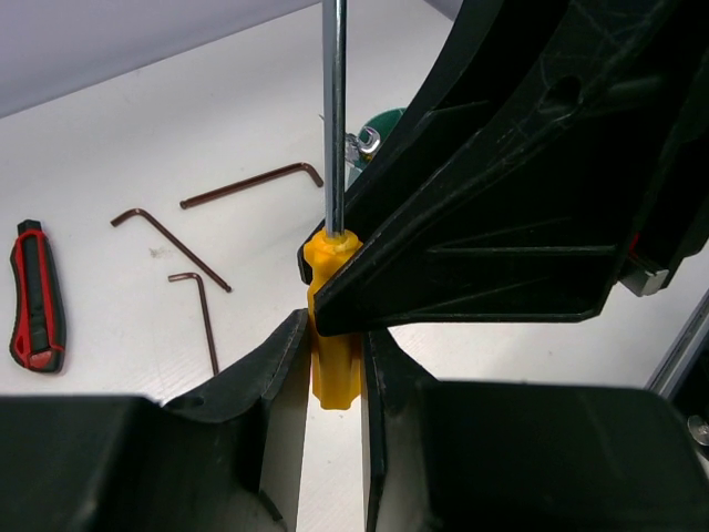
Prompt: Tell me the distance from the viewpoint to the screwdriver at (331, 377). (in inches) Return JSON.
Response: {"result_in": 5.5}

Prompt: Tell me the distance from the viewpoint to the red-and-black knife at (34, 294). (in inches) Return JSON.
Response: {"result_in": 15.2}

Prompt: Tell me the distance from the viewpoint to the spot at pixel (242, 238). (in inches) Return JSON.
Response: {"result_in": 18.2}

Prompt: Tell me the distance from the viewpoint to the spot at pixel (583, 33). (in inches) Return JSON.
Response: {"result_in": 3.2}

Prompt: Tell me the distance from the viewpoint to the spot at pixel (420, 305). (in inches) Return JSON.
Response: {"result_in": 4.7}

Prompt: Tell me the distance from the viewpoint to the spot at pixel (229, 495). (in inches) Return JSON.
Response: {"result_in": 2.5}

